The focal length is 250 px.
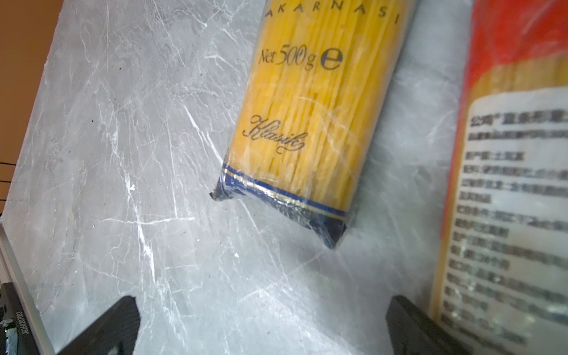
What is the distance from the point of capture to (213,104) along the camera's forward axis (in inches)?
7.25

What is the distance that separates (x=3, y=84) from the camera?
0.404 metres

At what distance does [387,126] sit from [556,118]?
0.056m

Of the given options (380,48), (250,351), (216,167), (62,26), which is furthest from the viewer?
(62,26)

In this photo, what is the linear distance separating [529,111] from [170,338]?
22.4 centimetres

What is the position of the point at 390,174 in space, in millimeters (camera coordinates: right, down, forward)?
(50, -2, 121)

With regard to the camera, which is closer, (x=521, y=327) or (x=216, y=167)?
(x=521, y=327)

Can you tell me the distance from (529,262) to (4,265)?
0.611 m

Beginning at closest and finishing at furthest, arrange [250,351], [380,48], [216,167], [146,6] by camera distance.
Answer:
[380,48] < [250,351] < [216,167] < [146,6]

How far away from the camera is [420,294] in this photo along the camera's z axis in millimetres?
110

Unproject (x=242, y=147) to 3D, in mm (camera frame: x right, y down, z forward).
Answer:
(-21, -14, 120)

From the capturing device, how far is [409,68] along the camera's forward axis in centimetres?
12.2

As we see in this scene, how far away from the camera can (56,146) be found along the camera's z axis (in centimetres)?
33.5

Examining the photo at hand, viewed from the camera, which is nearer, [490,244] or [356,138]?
[490,244]

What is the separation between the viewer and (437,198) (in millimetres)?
111

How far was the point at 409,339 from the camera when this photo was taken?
0.087 metres

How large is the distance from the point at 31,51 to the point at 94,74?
26.6cm

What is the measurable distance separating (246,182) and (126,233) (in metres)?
0.170

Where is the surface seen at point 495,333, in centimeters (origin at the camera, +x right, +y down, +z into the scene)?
(6.0, 4.2, 7.8)

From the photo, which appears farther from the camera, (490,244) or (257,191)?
(257,191)

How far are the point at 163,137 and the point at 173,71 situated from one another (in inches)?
2.29

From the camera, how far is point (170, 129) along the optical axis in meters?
0.207

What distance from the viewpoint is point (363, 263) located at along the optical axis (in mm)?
122
